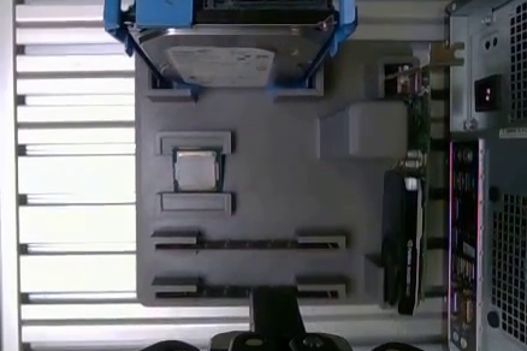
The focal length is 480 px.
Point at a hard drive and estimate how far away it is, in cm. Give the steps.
Pixel: (221, 54)
Edges: (118, 39), (345, 39)
Apparent span = 345 − 118 = 227 px
Physical span ≈ 11.4 cm
Depth = focal length × physical span ÷ apparent span = 480 × 11.4 ÷ 227 = 24.1 cm
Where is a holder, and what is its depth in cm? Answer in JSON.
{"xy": [268, 191], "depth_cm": 37.1}
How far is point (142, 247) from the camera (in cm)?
37.0
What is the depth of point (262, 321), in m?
0.13
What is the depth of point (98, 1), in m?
0.38
